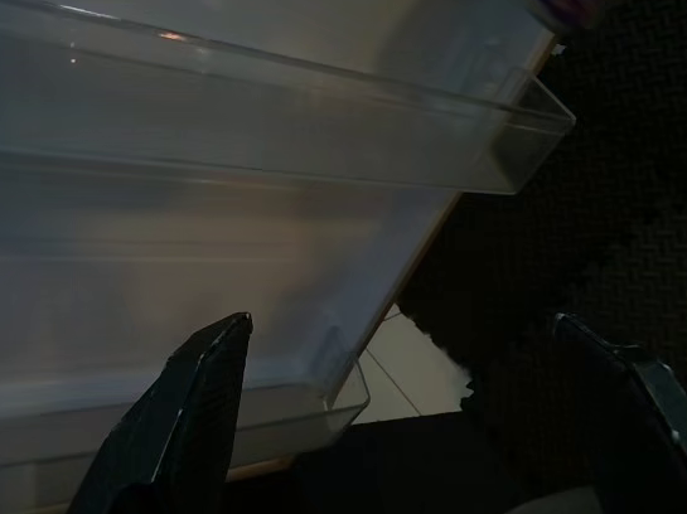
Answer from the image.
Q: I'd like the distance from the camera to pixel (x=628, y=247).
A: Pixel (x=628, y=247) sits about 839 millimeters away.
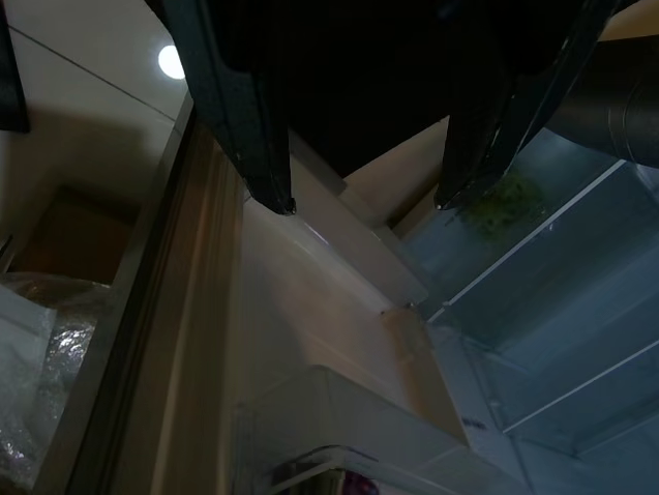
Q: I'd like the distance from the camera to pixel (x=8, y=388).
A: Pixel (x=8, y=388) sits about 495 millimeters away.
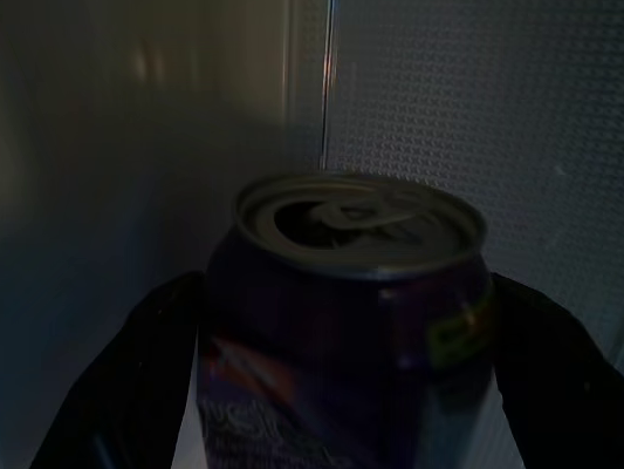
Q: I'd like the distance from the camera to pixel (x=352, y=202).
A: Pixel (x=352, y=202) sits about 104 millimeters away.
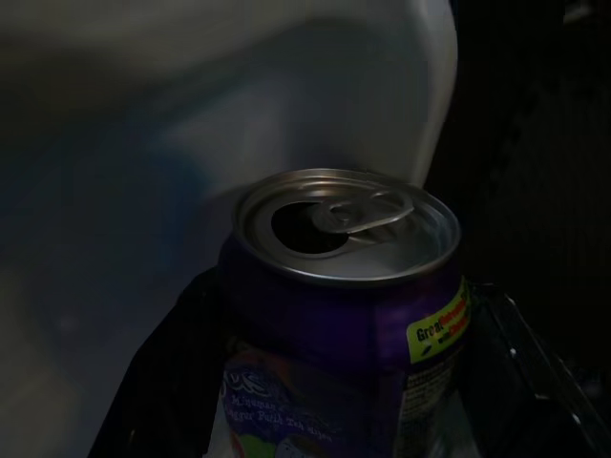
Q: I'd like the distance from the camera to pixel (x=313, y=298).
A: Pixel (x=313, y=298) sits about 70 millimeters away.
